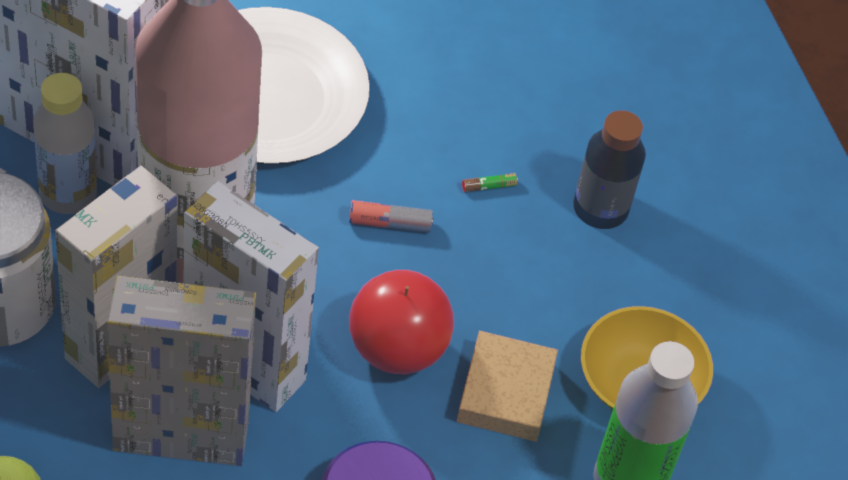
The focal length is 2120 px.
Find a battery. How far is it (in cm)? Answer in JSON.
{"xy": [489, 182], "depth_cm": 171.7}
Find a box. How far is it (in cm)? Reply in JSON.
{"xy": [180, 369], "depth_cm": 145.3}
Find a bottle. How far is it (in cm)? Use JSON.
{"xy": [65, 146], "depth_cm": 160.1}
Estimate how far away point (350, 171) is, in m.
1.722
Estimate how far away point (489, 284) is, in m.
1.671
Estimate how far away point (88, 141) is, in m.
1.614
